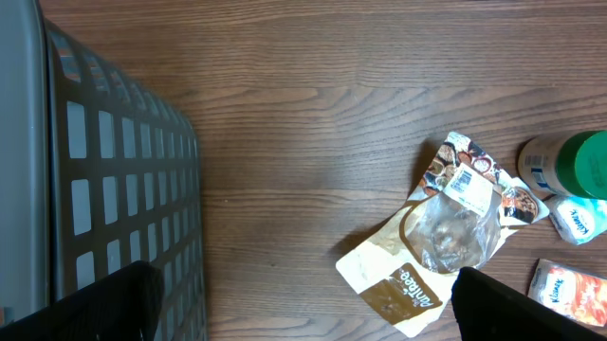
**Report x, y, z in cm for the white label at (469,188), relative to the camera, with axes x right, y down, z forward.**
(17.2, 1.8, 32.0)

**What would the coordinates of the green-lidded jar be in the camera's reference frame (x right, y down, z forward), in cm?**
(24.9, -1.4, 29.3)

